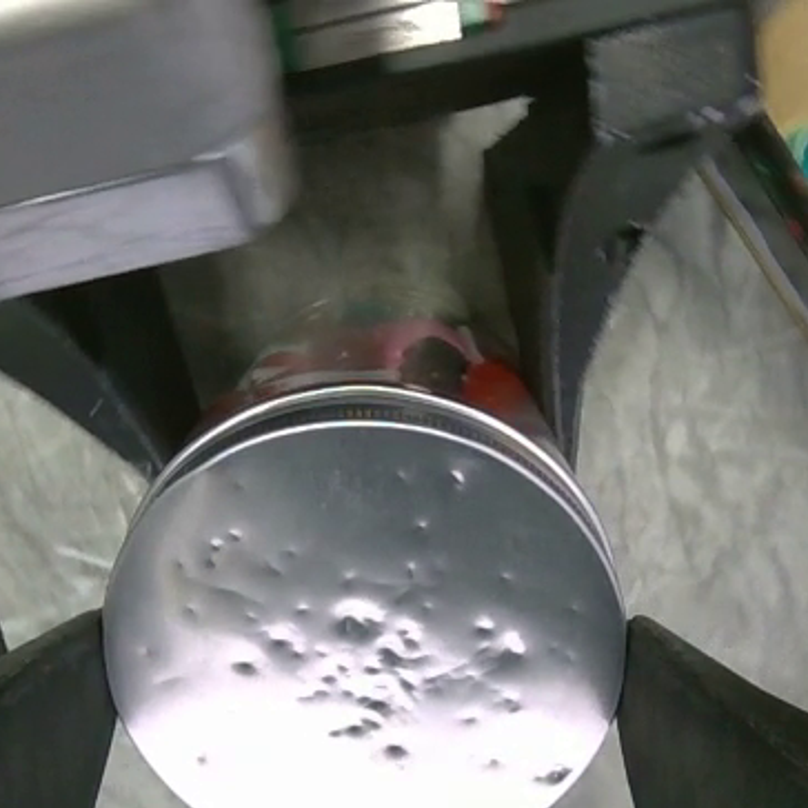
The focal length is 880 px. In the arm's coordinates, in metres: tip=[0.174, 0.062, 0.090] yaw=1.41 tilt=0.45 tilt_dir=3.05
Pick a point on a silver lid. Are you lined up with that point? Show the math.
Silver lid: at (365, 611)
Where the gripper would land: (363, 635)
Gap right in the image ~ 0.002 m
Gap up in the image ~ 0.012 m
Image right, in the arm's axes = (cos(yaw), sin(yaw)) = (cos(1.41), sin(1.41)) = (0.160, 0.987)
Image up, in the arm's axes = (-sin(yaw), cos(yaw)) = (-0.987, 0.160)
Move = gap right * image right + gap up * image up = 0.002 * (0.160, 0.987) + 0.012 * (-0.987, 0.160) = (-0.012, 0.004) m
Goal = tip + move = (0.174, 0.062) + (-0.012, 0.004) = (0.162, 0.066) m
Length of the move = sqrt((-0.012)**2 + 0.004**2) = 0.013 m
Lined up (within 0.02 m)? 0.013 < 0.02, so yes
